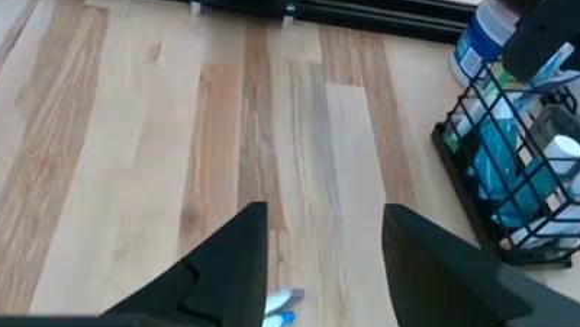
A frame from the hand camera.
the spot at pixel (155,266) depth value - 33.7 cm
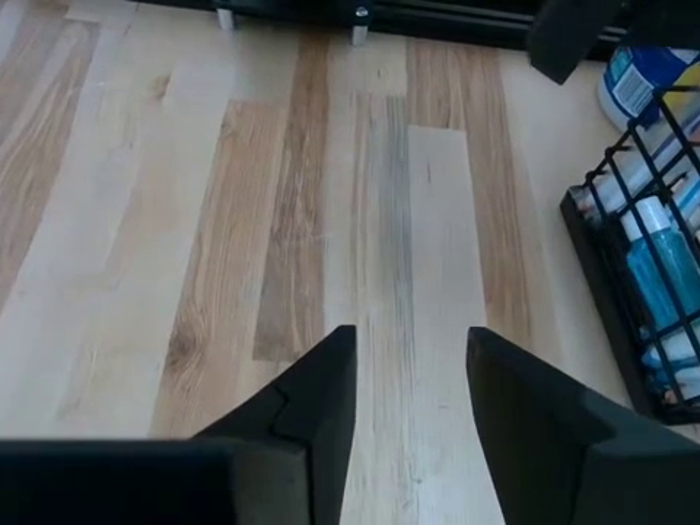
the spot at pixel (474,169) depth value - 33.3 cm
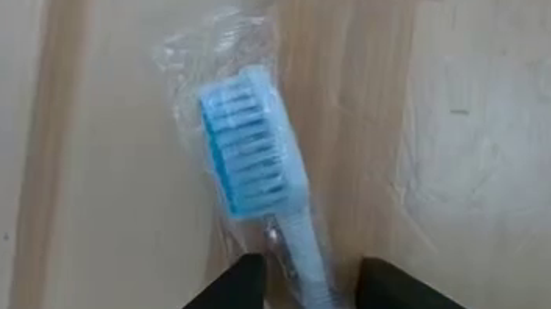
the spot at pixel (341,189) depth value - 9.6 cm
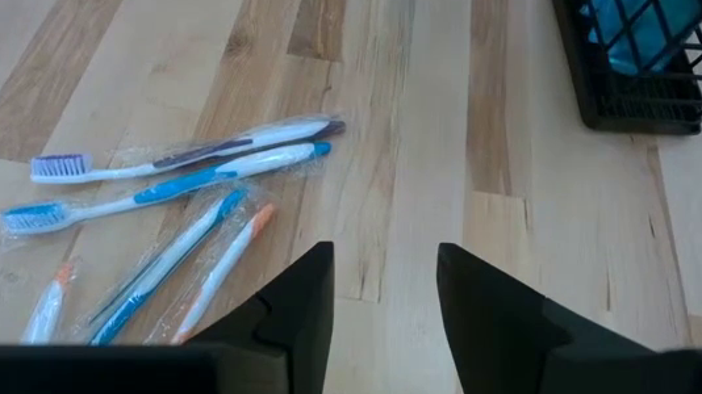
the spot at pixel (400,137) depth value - 28.1 cm
